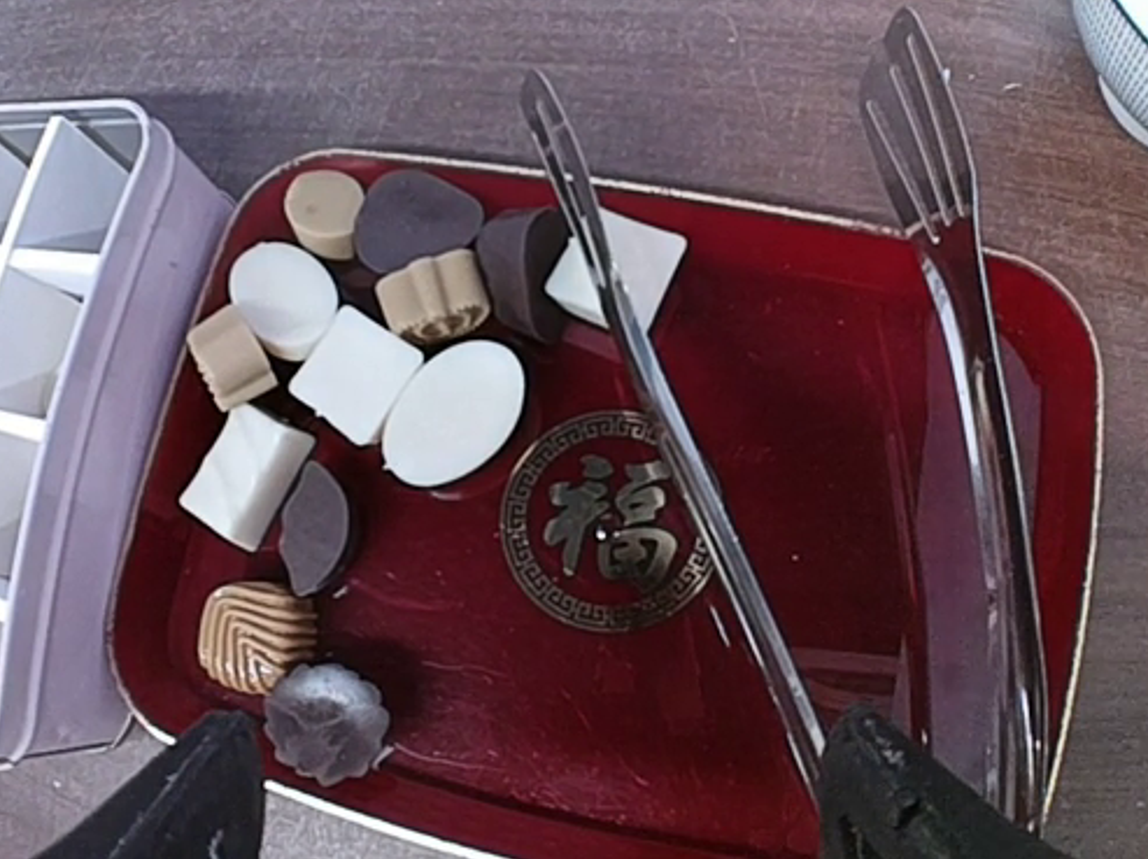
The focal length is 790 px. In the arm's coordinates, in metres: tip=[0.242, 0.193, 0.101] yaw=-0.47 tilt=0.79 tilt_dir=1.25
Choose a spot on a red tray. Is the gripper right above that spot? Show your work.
Red tray: at (567, 743)
Going straight down, the gripper lands at: (594, 696)
Gap right in the picture ≈ -0.008 m
Gap up in the picture ≈ -0.012 m
Picture right, in the arm's axes = (cos(yaw), sin(yaw)) = (cos(-0.47), sin(-0.47)) = (0.892, -0.453)
Picture up, in the arm's axes = (-sin(yaw), cos(yaw)) = (0.453, 0.892)
Move = gap right * picture right + gap up * picture up = -0.008 * (0.892, -0.453) + (-0.012) * (0.453, 0.892) = (-0.013, -0.007) m
Target = tip + move = (0.242, 0.193) + (-0.013, -0.007) = (0.229, 0.186) m
Length of the move = sqrt((-0.013)^2 + (-0.007)^2) = 0.015 m
Lined up (within 0.02 m)? 0.015 < 0.02, so yes
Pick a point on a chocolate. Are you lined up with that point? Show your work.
Chocolate: at (415, 215)
Going straight down, the gripper lands at: (594, 696)
Gap right in the picture ≈ -0.040 m
Gap up in the picture ≈ 0.121 m
Picture right, in the arm's axes = (cos(yaw), sin(yaw)) = (cos(-0.47), sin(-0.47)) = (0.892, -0.453)
Picture up, in the arm's axes = (-sin(yaw), cos(yaw)) = (0.453, 0.892)
Move = gap right * picture right + gap up * picture up = -0.040 * (0.892, -0.453) + 0.121 * (0.453, 0.892) = (0.019, 0.126) m
Target = tip + move = (0.242, 0.193) + (0.019, 0.126) = (0.261, 0.319) m
Length of the move = sqrt(0.019^2 + 0.126^2) = 0.127 m
Lined up (within 0.02 m)? 0.127 >= 0.02, so no
